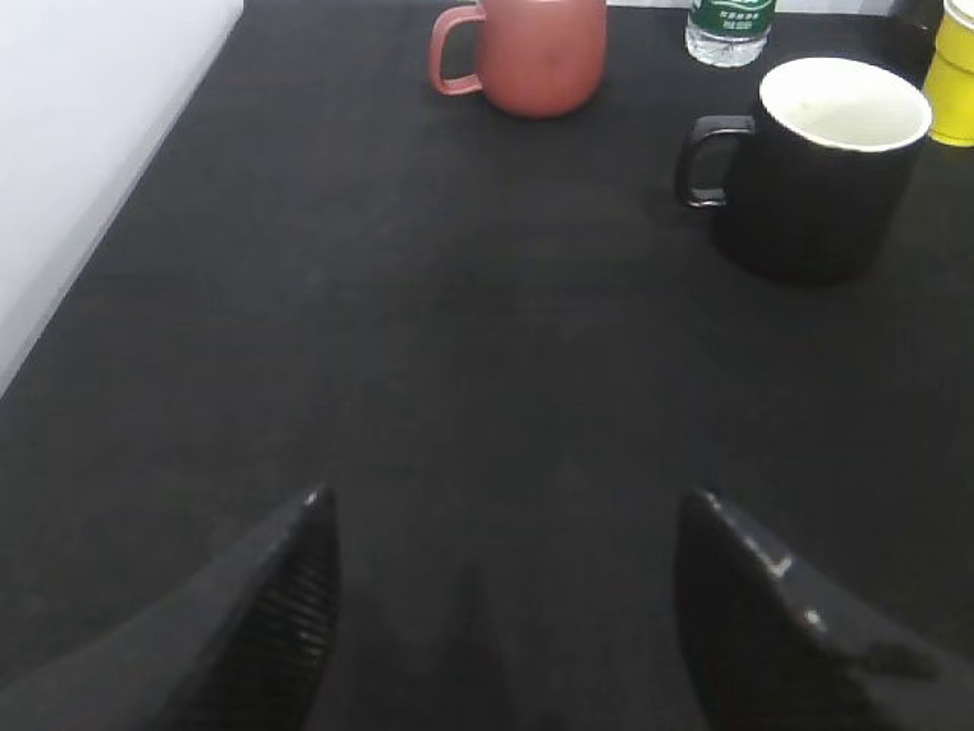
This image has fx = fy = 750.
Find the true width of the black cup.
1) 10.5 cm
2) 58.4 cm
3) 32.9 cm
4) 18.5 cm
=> 1
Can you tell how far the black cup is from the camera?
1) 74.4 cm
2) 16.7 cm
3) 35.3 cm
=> 3
